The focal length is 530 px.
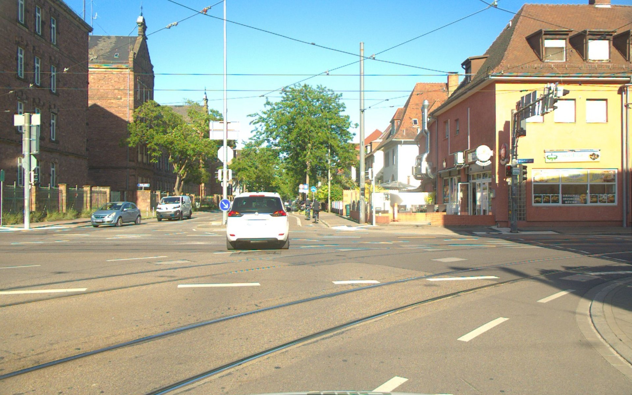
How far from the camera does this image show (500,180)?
27673mm

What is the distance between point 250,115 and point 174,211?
26.9 metres

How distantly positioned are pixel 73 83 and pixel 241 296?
45.8 m

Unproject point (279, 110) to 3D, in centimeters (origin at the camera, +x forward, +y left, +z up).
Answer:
(6756, 530, 1016)

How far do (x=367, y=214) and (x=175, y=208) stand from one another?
53.2 feet

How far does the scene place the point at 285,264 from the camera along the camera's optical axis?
12.1m

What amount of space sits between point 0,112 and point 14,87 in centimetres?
271

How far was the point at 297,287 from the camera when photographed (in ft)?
29.8

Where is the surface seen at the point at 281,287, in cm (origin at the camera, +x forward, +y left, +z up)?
(911, 67, -152)

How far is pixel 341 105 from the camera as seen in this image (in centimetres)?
6513

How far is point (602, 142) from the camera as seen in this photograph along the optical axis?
27.9 m

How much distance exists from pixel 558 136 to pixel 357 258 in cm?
1898

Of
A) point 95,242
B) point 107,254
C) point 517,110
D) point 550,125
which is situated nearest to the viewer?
point 107,254

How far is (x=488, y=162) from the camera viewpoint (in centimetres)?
2808

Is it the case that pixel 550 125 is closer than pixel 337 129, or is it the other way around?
pixel 550 125

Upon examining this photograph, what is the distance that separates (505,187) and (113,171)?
2048 inches

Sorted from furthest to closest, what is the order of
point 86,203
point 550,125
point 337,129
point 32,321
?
point 337,129 → point 86,203 → point 550,125 → point 32,321

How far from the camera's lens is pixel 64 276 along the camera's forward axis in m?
10.1

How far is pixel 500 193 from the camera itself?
1090 inches

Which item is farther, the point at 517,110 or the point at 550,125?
the point at 550,125

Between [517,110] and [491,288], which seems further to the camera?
[517,110]

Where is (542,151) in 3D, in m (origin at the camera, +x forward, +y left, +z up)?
(27.77, -11.55, 2.11)

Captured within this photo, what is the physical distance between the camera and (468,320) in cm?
681
